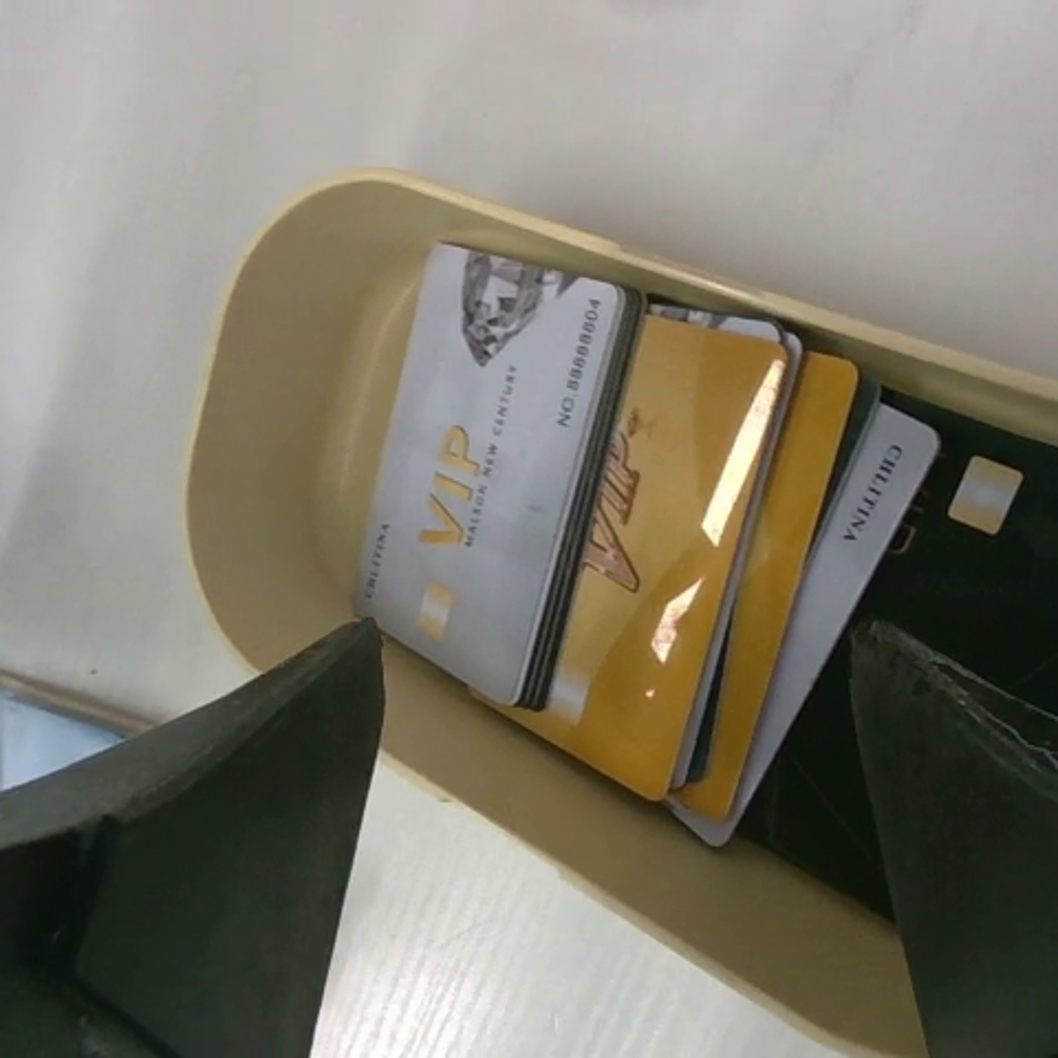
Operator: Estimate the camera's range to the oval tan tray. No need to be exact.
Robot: 6 inches
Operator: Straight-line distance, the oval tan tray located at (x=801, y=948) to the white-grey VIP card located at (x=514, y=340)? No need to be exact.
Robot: 5 inches
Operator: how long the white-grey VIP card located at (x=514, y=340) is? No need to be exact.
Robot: 3 inches
